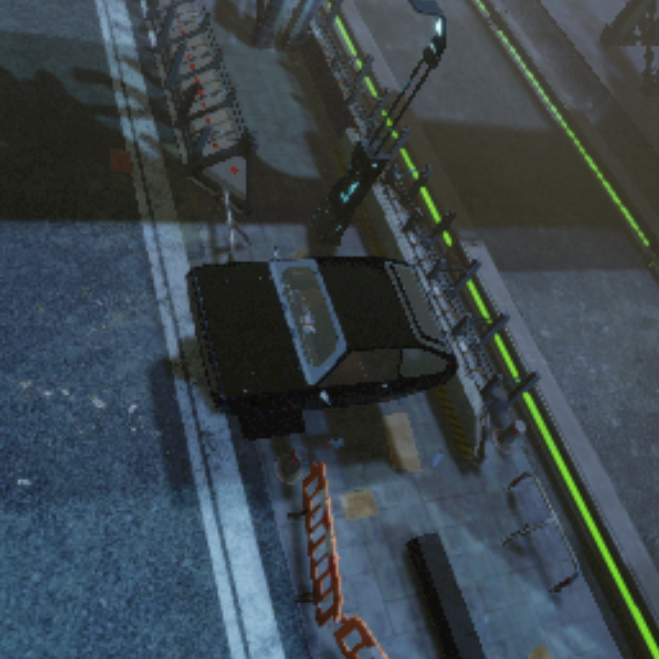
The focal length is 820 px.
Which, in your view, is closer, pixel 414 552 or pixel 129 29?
pixel 414 552

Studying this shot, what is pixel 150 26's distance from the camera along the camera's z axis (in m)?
17.8

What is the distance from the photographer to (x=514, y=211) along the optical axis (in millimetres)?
21370

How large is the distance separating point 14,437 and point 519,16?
2284 cm

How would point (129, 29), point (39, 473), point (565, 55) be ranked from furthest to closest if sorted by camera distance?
point (565, 55) → point (129, 29) → point (39, 473)

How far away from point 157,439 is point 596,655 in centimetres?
730

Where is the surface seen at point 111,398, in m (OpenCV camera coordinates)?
(-3.28, 0.92, 12.70)

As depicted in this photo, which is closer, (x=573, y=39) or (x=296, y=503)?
(x=296, y=503)

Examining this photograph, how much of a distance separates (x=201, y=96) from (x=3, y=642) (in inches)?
386

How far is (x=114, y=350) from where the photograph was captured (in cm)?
1313

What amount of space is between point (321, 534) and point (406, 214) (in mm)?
6840

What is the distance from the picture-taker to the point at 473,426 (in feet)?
47.5

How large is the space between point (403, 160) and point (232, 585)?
11703 mm

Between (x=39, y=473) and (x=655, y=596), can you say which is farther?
(x=655, y=596)

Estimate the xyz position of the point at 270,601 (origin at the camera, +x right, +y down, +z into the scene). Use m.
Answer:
(-0.83, 3.47, 12.18)

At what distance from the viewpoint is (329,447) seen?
45.5 ft

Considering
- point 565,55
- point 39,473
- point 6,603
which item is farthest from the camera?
point 565,55

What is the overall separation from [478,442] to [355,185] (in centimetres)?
493

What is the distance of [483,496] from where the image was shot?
1461cm

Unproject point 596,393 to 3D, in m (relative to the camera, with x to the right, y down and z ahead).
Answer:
(5.72, 1.17, 18.76)

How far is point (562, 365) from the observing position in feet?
61.8

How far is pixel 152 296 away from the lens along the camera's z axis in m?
14.0

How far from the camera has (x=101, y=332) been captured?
13199mm
